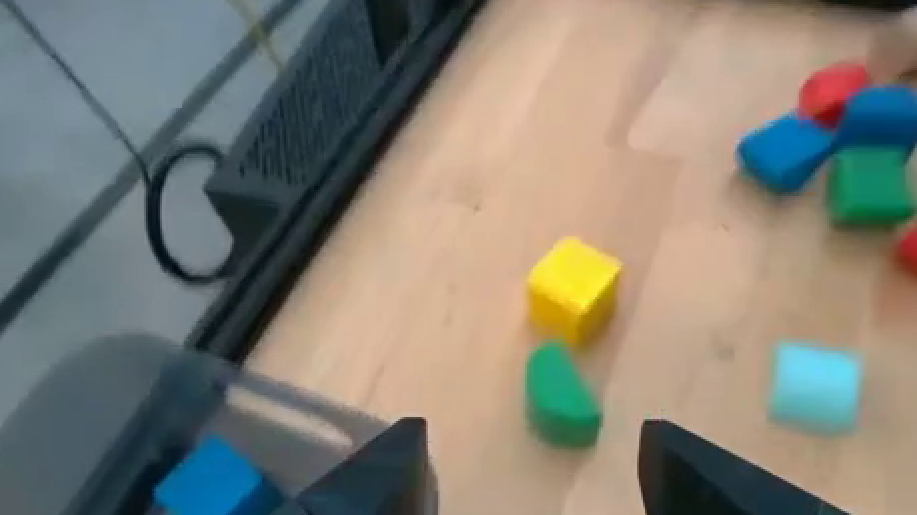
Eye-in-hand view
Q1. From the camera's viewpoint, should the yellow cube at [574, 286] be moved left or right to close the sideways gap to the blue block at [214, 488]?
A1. left

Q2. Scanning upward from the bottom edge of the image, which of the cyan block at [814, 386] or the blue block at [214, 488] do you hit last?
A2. the cyan block

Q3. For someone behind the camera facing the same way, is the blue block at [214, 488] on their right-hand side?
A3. no

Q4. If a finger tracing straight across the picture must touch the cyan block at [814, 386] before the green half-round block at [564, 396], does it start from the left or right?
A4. right

